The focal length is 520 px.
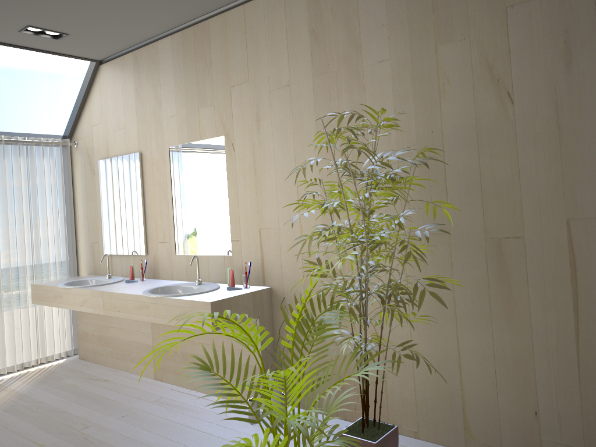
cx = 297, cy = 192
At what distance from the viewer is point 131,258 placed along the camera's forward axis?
14.8 ft

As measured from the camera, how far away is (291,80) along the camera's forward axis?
3300mm

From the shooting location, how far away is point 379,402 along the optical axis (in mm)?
2948

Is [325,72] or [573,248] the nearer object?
[573,248]

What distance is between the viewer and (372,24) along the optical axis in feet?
9.56

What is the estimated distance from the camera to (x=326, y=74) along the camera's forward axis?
10.2 feet

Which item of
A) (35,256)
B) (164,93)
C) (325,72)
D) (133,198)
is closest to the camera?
(325,72)

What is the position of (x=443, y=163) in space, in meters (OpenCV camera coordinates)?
(0.75, -0.15, 2.66)

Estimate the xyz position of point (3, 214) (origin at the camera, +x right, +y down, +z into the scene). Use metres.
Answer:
(-2.58, 0.19, 4.52)

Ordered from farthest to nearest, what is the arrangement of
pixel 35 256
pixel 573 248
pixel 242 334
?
pixel 35 256, pixel 573 248, pixel 242 334

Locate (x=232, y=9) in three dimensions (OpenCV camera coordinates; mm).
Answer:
(-461, -1291, 3624)

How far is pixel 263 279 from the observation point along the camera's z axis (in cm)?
350

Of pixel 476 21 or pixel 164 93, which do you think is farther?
pixel 164 93

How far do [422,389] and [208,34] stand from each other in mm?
2783

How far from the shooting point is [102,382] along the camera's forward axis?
13.5 feet

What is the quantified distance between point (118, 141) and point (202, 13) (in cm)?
149

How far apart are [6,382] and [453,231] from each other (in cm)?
388

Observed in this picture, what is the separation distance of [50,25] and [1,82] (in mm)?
11559

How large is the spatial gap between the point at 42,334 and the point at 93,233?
1012mm

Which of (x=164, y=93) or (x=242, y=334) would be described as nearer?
(x=242, y=334)

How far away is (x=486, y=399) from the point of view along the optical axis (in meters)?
2.56

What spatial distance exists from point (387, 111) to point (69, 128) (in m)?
3.51

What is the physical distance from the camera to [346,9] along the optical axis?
9.92 ft
